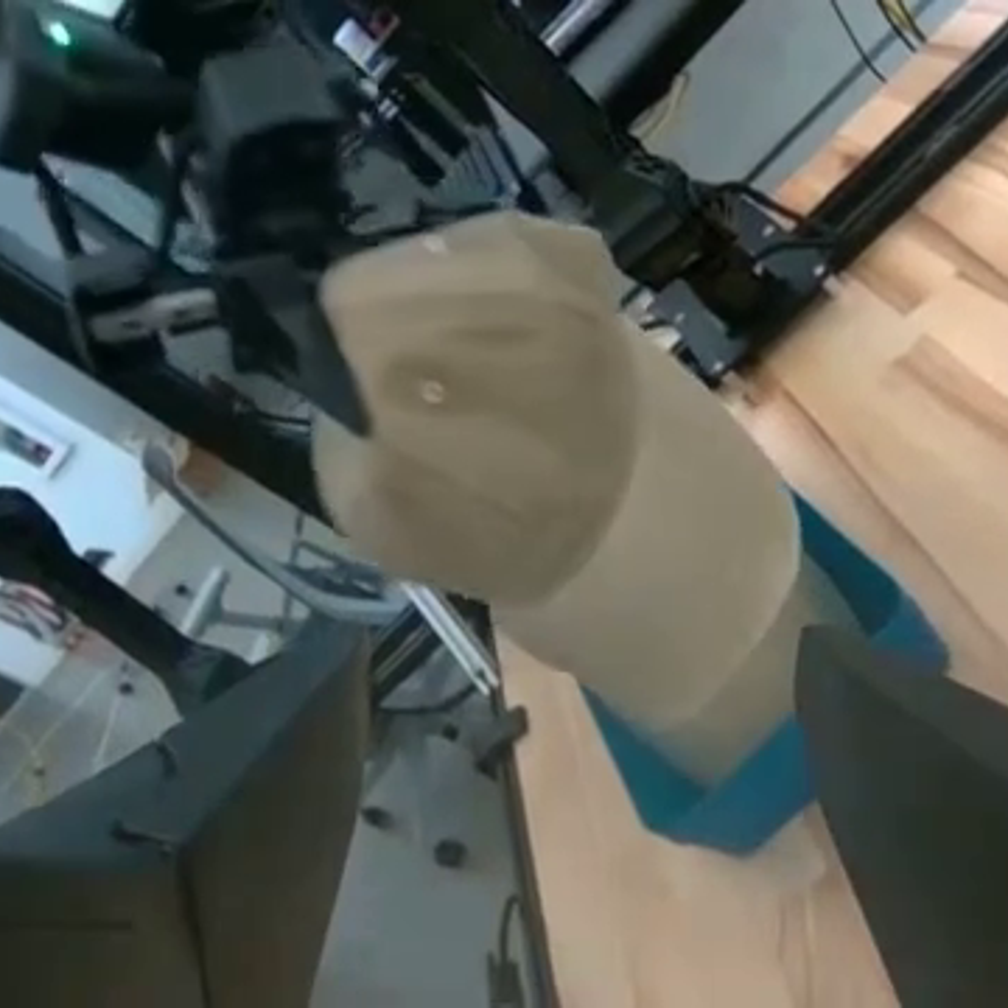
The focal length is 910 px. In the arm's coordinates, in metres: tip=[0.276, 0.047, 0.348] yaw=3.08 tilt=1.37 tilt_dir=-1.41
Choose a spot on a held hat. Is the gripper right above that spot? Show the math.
Held hat: at (541, 505)
Where the gripper would land: right of the picture
Error right in the picture ≈ -0.092 m
Error up in the picture ≈ 0.199 m
Picture right, in the arm's axes = (cos(yaw), sin(yaw)) = (cos(3.08), sin(3.08)) = (-0.998, 0.062)
Picture up, in the arm's axes = (-sin(yaw), cos(yaw)) = (-0.062, -0.998)
Move = error right × picture right + error up × picture up = -0.092 × (-0.998, 0.062) + 0.199 × (-0.062, -0.998) = (0.079, -0.204) m
New position = tip + move = (0.276, 0.047) + (0.079, -0.204) = (0.355, -0.157) m
Distance to move = √(0.079² + (-0.204)²) = 0.219 m
Lined up (within 0.02 m)? 0.219 ≥ 0.02, so no
